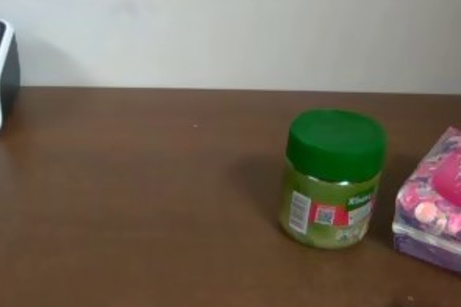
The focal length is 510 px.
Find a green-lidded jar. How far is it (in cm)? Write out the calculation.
Position in the image: (336, 143)
Edge pixels: (320, 245), (342, 111)
Size in pixels = √((342 − 320)² + (245 − 111)²) = 136 px
Real size ≈ 9.7 cm
Depth = focal length × real size / size in pixels = 510 × 9.7 / 136 = 36.4 cm
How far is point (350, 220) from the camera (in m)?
0.350
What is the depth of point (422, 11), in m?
0.575
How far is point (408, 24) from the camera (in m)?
0.582
